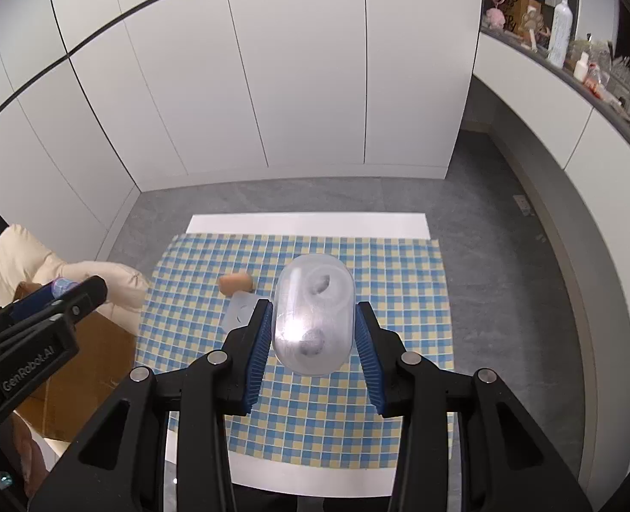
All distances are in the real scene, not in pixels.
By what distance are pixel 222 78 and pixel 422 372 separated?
1.134 m

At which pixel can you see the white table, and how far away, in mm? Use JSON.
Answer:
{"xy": [309, 224], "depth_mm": 552}

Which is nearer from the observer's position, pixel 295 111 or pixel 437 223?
pixel 295 111

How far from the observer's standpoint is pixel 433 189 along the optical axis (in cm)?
119.5

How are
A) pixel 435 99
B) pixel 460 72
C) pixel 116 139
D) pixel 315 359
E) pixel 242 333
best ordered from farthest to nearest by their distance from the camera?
pixel 116 139 → pixel 435 99 → pixel 460 72 → pixel 315 359 → pixel 242 333

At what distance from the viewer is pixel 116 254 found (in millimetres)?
1149

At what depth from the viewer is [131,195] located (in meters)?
1.306

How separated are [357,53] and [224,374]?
3.382 feet

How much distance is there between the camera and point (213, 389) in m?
0.066

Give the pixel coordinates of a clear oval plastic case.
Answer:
(313, 313)

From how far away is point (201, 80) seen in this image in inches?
32.51

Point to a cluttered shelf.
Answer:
(565, 52)

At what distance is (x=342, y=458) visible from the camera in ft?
1.024

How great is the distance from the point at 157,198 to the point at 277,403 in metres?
1.424

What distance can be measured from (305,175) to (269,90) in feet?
1.604

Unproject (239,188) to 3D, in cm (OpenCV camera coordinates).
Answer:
(-39.2, -35.0, 130.2)

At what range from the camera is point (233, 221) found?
574 mm

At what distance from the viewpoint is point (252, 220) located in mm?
572

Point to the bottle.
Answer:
(61, 286)

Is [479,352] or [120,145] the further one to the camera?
[120,145]

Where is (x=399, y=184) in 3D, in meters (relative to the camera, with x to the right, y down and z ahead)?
(0.419, -0.350, 1.224)
